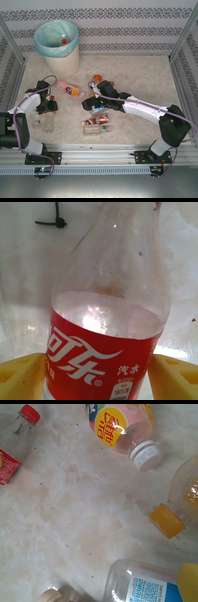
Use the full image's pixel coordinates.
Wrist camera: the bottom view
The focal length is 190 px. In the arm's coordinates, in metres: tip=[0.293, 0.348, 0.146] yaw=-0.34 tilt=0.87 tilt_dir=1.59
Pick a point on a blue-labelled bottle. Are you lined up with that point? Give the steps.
Blue-labelled bottle: at (146, 593)
Spot straight below the gripper: (119, 571)
Offset right in the picture ~ 0.021 m
Offset up in the picture ~ -0.016 m
Picture right, in the arm's axes = (cos(yaw), sin(yaw)) = (cos(-0.34), sin(-0.34)) = (0.943, -0.333)
Picture up, in the arm's axes = (-sin(yaw), cos(yaw)) = (0.333, 0.943)
Move = offset right * picture right + offset up * picture up = 0.021 * (0.943, -0.333) + (-0.016) * (0.333, 0.943) = (0.014, -0.022) m
Target = tip + move = (0.293, 0.348) + (0.014, -0.022) = (0.307, 0.326) m
Length of the move = sqrt(0.014**2 + (-0.022)**2) = 0.026 m
Lined up (within 0.02 m)? 0.026 >= 0.02, so no
